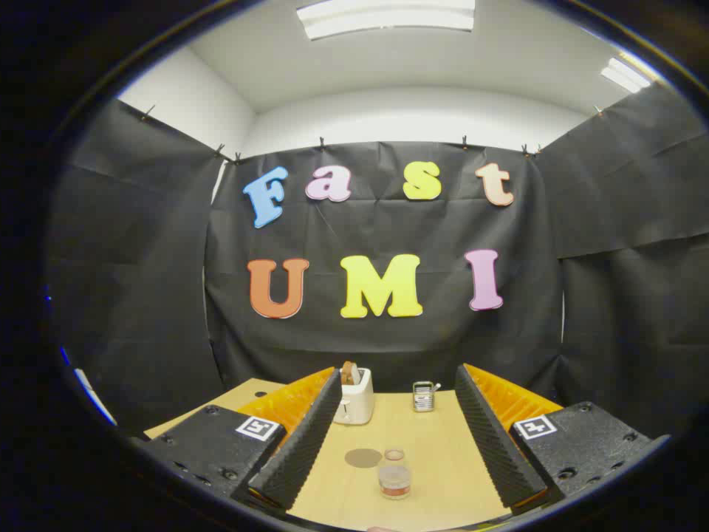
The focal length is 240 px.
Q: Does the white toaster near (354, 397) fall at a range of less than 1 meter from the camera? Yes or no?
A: Yes.
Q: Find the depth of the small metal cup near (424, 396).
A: 0.670 meters.
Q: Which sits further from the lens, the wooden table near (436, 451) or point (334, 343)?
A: Point (334, 343).
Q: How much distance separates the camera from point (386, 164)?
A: 1.165 meters.
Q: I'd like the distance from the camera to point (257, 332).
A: 1.087 meters.
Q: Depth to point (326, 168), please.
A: 1.227 meters.
